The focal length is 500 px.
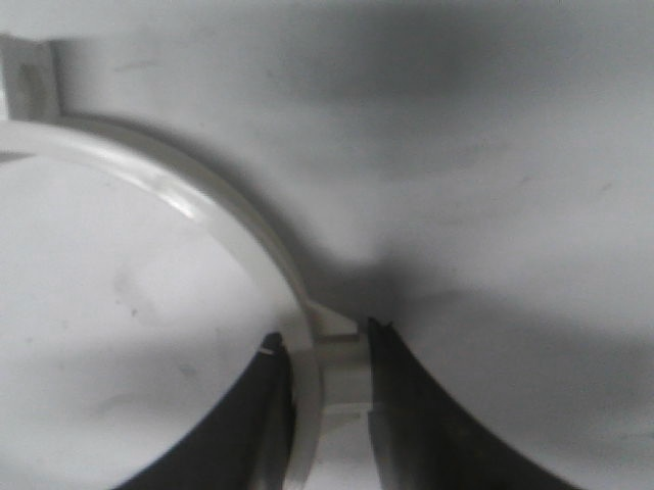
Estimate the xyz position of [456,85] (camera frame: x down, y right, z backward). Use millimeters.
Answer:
(-34, 30, -116)

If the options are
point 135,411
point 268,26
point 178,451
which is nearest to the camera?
point 178,451

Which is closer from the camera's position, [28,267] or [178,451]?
[178,451]

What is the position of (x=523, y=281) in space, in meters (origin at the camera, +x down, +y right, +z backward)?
(0.012, 0.051, -0.128)

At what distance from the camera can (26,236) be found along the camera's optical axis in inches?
4.82

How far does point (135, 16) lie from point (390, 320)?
9.3cm

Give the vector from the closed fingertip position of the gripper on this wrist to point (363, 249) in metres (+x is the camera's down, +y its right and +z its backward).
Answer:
(-0.028, 0.007, -0.009)

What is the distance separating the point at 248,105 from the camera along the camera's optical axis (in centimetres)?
11.6

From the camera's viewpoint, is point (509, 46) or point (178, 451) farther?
point (509, 46)

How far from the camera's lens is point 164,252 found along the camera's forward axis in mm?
124

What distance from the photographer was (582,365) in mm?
134

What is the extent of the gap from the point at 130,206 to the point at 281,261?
0.132 ft

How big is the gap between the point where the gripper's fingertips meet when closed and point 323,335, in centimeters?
1.0

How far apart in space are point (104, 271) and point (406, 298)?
76mm

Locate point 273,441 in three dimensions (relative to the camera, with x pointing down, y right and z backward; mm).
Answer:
(30, -7, -72)

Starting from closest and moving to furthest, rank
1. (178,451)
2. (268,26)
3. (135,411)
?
(178,451), (268,26), (135,411)

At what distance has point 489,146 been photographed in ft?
0.393

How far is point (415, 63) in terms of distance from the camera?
11.5 cm

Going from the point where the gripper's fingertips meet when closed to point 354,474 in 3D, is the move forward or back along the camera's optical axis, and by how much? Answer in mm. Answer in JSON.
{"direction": "forward", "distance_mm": 24}

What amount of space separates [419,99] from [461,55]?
0.043ft

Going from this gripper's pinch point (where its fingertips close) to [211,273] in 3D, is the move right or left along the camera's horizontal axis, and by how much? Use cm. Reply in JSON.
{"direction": "left", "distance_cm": 3.1}

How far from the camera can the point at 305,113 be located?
117 mm

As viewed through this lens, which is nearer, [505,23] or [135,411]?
[505,23]

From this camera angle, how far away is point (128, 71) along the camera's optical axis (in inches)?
4.45

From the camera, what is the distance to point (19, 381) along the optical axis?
0.430 feet

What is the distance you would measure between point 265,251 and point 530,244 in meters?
0.067

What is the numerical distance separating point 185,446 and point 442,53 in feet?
0.312
